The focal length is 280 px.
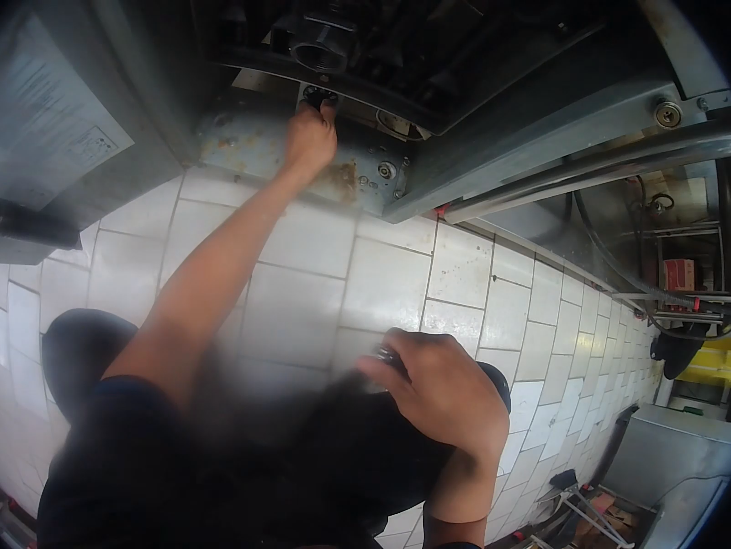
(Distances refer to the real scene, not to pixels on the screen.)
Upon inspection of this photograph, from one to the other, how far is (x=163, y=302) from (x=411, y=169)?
437 millimetres

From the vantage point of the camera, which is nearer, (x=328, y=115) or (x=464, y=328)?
(x=328, y=115)

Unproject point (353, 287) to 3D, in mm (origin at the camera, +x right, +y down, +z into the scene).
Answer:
(-26, 29, 621)

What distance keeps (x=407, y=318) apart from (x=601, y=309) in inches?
40.60

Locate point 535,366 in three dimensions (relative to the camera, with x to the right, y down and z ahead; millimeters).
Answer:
(584, 302, 792)

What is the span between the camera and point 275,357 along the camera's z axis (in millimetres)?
540

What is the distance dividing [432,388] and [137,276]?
61.3 cm

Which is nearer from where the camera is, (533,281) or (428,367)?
(428,367)

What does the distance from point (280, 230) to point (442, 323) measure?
44.6cm

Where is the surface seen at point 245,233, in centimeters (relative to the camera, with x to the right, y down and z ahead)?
(-13.0, -4.6, 28.4)

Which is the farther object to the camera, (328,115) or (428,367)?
(328,115)

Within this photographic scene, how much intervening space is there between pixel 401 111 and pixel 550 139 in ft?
0.69

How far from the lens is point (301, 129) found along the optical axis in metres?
0.33

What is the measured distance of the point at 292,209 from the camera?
0.57m

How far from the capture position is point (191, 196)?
1.644ft

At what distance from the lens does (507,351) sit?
0.75m

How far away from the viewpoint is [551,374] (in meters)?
0.82

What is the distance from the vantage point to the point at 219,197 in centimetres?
52.1

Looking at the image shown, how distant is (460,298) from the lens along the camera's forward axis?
701 mm

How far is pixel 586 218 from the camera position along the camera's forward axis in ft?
2.03

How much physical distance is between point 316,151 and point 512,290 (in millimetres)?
683

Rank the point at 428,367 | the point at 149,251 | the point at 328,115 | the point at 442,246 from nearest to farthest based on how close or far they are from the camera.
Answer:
the point at 428,367 < the point at 328,115 < the point at 149,251 < the point at 442,246

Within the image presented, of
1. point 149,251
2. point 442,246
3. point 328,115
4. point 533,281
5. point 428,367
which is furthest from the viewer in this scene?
point 533,281
